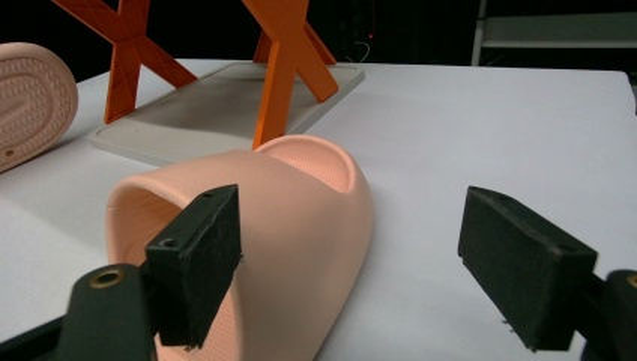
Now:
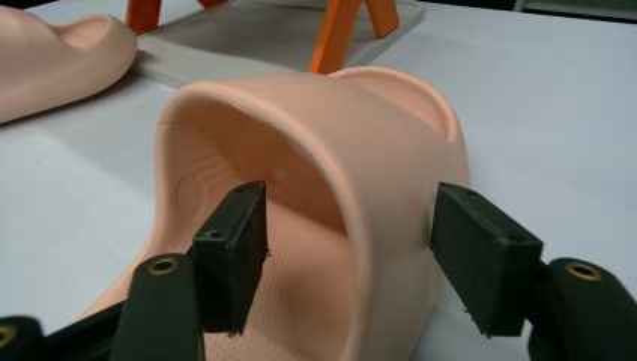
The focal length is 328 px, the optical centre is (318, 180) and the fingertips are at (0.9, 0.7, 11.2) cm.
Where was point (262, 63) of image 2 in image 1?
[219, 135]
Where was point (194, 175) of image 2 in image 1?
[140, 242]
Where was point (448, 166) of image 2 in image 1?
[339, 212]
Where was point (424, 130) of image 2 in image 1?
[318, 187]
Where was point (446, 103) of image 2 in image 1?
[351, 159]
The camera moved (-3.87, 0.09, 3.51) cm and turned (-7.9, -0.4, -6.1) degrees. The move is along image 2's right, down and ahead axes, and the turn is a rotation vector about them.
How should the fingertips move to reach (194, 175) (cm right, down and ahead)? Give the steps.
In image 1: (140, 242)
Lens distortion: small
Corrected for the turn = (140, 242) rotated by (7.9, 0.4, 6.1) degrees = (142, 177)
Disparity in x = 142 - 194 = -52 px
Pixels from centre = 142 - 318 = -176 px
Depth = (focal length * move right - pixels from centre * move ahead) / disparity = (328 * (-3.87) - (-176) * 3.51) / (-52) = (-1269.36 - (-617.76)) / (-52) = -651.6 / (-52) = 12.5 cm
Right of the camera = (x - centre x) * depth / focal length = (194 - 318) * 12.5 / 328 = -4.7 cm
Down from the camera = (y - centre y) * depth / focal length = (175 - 180) * 12.5 / 328 = -0.2 cm
Offset = (right, down, depth) - fingertips = (-4.7, -0.2, 12.5) - (0.9, 0.7, 11.2) = (-5.6, -0.9, 1.3) cm
If I closed now, would that point be between the fingertips? no
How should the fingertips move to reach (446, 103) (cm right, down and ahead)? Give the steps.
In image 1: (351, 159)
Lens distortion: small
Corrected for the turn = (351, 159) rotated by (7.9, 0.4, 6.1) degrees = (358, 117)
Disparity in x = 358 - 446 = -88 px
Pixels from centre = 358 - 318 = 40 px
Depth = (focal length * move right - pixels from centre * move ahead) / disparity = (328 * (-3.87) - 40 * 3.51) / (-88) = (-1269.36 - 140.4) / (-88) = -1409.76 / (-88) = 16.0 cm
Right of the camera = (x - centre x) * depth / focal length = (446 - 318) * 16.0 / 328 = 6.2 cm
Down from the camera = (y - centre y) * depth / focal length = (103 - 180) * 16.0 / 328 = -3.8 cm
Offset = (right, down, depth) - fingertips = (6.2, -3.8, 16.0) - (0.9, 0.7, 11.2) = (5.3, -4.5, 4.8) cm
If I closed now, would that point be between the fingertips? no
